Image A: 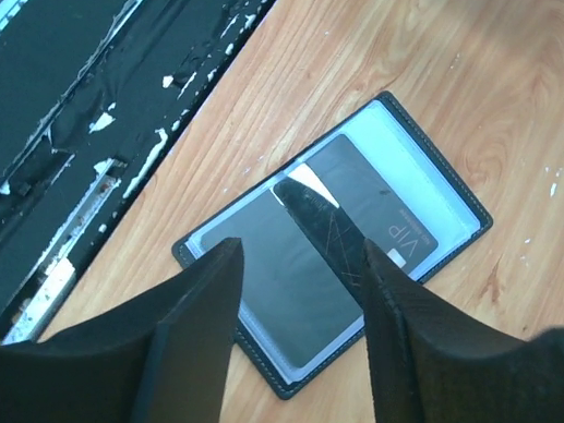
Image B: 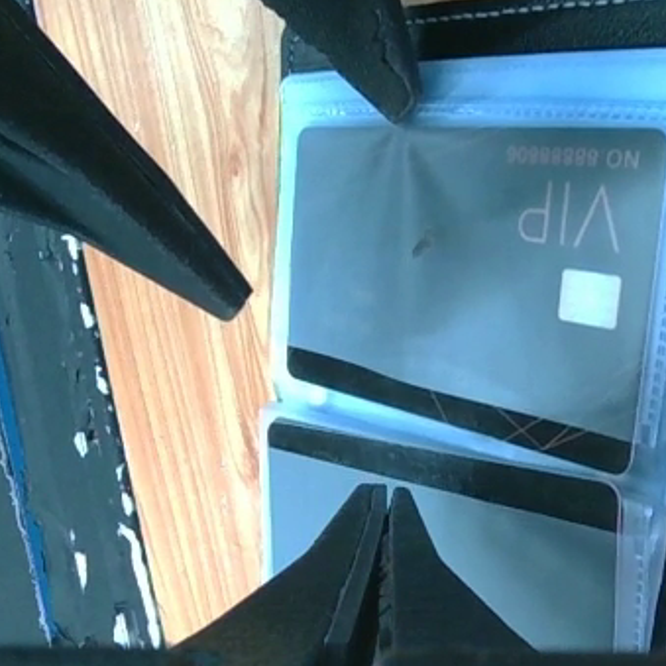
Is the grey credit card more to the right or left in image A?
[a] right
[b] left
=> [a]
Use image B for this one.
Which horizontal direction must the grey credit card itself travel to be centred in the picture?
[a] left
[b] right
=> [a]
